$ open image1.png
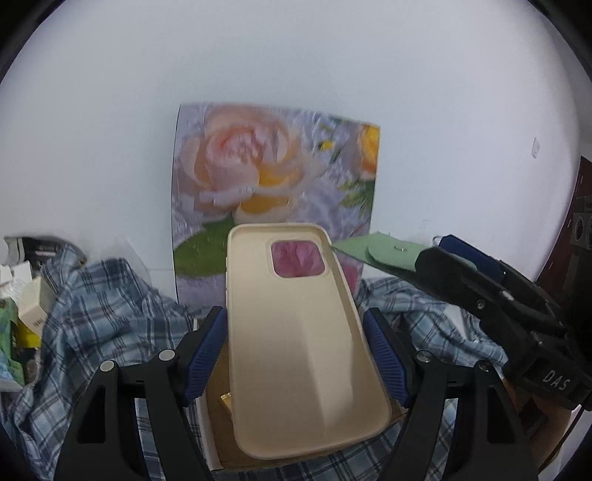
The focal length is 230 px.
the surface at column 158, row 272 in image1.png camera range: 38.0 cm
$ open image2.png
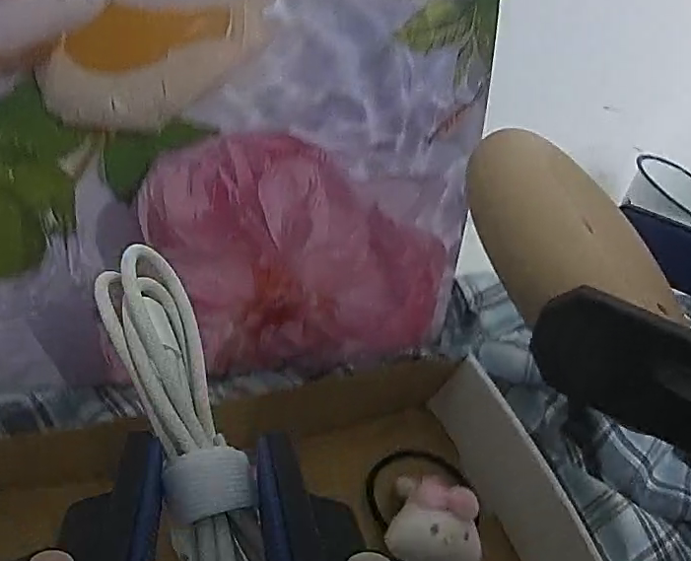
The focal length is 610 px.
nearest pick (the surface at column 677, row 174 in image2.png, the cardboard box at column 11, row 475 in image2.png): the cardboard box at column 11, row 475 in image2.png
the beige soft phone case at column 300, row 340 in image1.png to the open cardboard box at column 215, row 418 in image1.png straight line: 17.6 cm
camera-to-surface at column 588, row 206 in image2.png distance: 11.5 cm
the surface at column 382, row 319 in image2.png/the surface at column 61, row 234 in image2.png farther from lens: the surface at column 382, row 319 in image2.png
